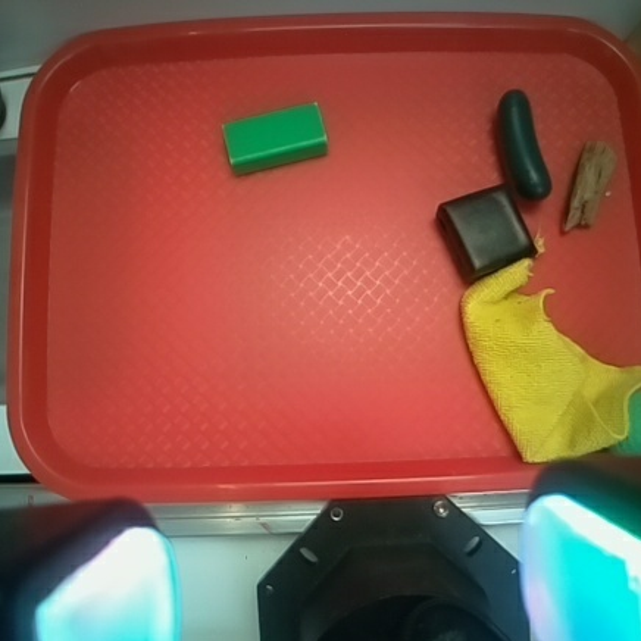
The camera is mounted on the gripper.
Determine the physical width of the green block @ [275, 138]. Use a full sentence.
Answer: The width across the green block @ [275, 138] works out to 3.5 centimeters.
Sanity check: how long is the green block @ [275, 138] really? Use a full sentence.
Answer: Taking its longest dimension, the green block @ [275, 138] measures about 6.2 centimeters.
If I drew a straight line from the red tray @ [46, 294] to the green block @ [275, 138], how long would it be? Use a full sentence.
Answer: Taking depth into account, the red tray @ [46, 294] and the green block @ [275, 138] are 17.3 centimeters apart.
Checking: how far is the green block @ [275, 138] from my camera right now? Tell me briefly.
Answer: The depth at the green block @ [275, 138] is 29.7 centimeters.
